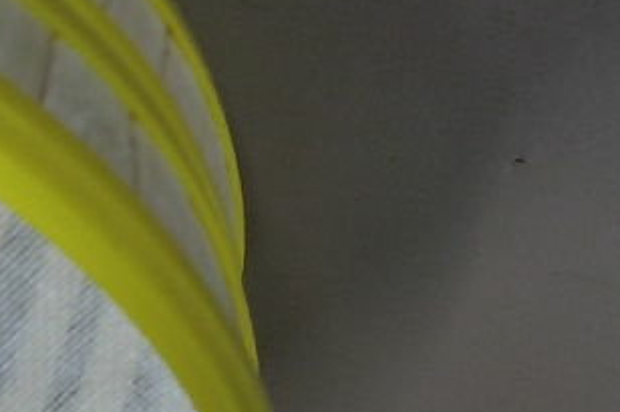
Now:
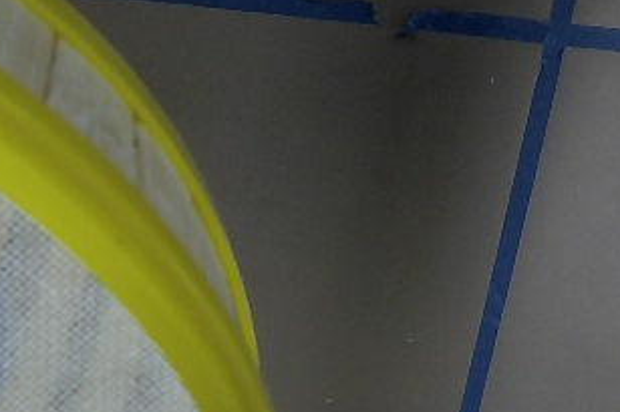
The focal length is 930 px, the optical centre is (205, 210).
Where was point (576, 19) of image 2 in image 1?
out of view
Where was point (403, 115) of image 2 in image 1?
out of view
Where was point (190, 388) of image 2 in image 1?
moved
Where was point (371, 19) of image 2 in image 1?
out of view
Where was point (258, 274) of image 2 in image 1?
out of view
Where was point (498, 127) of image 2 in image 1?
out of view
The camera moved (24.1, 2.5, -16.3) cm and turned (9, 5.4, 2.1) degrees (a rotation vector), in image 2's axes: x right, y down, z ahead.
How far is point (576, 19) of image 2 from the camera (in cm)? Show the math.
Match in image 1: out of view, so can't triangulate
Depth ≈ 41.5 cm
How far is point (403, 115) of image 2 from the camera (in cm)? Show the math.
Match in image 1: out of view, so can't triangulate
Depth ≈ 42.1 cm
